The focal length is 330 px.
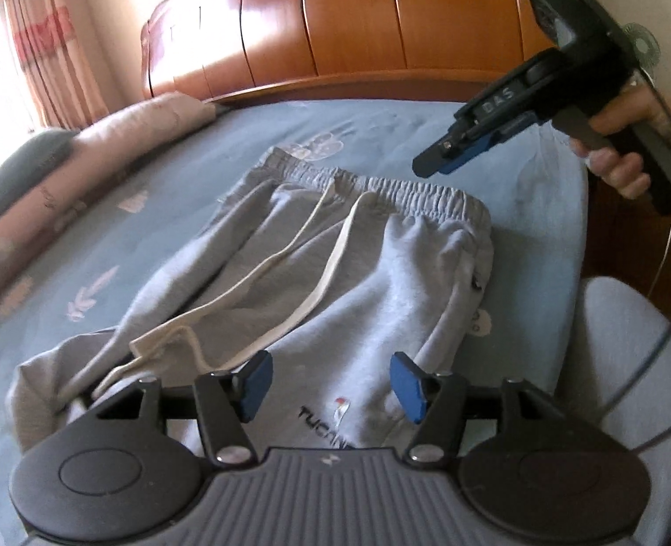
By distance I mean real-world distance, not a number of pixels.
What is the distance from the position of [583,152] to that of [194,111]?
3.171 ft

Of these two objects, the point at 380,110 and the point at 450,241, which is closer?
the point at 450,241

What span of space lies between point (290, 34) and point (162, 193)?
506mm

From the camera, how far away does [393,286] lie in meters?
0.233

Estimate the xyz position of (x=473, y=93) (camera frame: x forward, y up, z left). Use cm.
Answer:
(50.5, 33.2, -25.7)

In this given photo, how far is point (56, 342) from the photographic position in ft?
1.021

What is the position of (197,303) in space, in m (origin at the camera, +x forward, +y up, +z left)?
(0.270, -0.027, 0.121)

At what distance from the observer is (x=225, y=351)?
0.233m

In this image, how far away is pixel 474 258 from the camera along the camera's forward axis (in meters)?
0.234

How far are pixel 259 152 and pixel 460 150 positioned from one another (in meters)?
0.449

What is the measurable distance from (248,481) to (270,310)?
0.215 meters

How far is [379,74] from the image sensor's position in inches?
23.47

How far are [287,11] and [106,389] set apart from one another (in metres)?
0.850

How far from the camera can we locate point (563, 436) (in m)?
0.054

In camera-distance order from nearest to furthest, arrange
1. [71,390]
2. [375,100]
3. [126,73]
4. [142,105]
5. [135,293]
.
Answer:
[71,390] → [135,293] → [375,100] → [142,105] → [126,73]

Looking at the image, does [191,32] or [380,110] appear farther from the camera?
[191,32]

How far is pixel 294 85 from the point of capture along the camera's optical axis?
745 mm

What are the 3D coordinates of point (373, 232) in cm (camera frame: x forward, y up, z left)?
(28.7, 3.6, -3.4)

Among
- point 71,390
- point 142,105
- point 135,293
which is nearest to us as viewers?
point 71,390

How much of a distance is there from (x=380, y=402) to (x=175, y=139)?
3.055ft

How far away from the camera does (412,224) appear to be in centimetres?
26.9

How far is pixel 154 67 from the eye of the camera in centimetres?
108.4

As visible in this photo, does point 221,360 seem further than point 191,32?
No
